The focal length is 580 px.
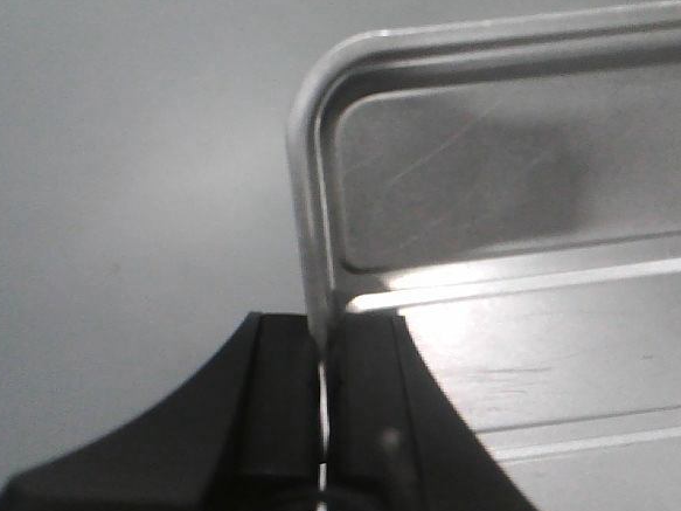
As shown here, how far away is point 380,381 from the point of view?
0.09 meters

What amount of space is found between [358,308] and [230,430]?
58 millimetres

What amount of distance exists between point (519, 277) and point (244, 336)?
2.93 inches

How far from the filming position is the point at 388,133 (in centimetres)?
12.9

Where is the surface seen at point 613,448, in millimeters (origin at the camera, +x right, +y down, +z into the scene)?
(80, 56, 176)

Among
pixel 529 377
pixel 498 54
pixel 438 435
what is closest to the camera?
pixel 438 435

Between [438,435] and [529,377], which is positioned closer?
[438,435]

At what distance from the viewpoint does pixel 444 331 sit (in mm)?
152

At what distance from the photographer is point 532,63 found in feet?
0.42

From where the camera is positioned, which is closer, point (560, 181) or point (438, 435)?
point (438, 435)

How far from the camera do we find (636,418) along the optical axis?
169 mm

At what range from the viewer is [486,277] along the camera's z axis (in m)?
0.15

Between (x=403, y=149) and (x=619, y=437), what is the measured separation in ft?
0.36

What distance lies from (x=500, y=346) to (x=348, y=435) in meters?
0.09

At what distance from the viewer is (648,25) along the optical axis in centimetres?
11.8

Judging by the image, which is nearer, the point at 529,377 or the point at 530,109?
the point at 530,109

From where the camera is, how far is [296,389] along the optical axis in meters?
0.10

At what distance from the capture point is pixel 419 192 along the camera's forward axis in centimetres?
13.5

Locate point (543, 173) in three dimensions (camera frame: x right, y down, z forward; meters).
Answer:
(0.047, -0.019, 0.137)

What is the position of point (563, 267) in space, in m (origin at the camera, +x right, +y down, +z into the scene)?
(0.055, 0.003, 0.147)

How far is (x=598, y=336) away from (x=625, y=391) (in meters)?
0.02

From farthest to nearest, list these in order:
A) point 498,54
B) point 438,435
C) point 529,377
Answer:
point 529,377
point 498,54
point 438,435
